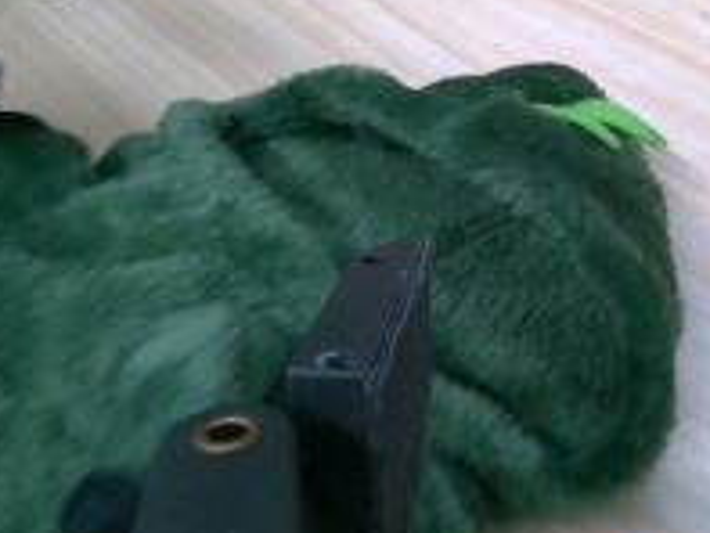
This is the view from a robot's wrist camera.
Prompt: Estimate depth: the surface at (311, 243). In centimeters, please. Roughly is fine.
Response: Roughly 16 cm

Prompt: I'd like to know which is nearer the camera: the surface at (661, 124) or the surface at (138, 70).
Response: The surface at (661, 124)

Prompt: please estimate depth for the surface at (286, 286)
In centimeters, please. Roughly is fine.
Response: Roughly 15 cm

